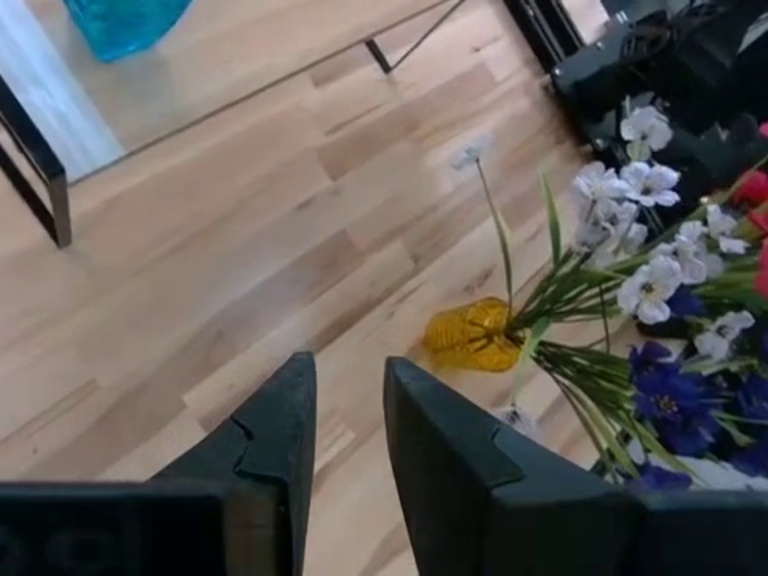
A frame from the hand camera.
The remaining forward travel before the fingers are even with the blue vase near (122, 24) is 22.9 cm.
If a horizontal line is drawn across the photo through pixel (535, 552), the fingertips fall above it.
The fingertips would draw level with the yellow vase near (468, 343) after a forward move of 36.4 cm.
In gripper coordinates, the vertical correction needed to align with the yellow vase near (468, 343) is 16.5 cm down.
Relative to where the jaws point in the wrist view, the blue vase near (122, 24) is 9.8 cm up.
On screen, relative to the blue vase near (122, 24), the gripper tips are lower.
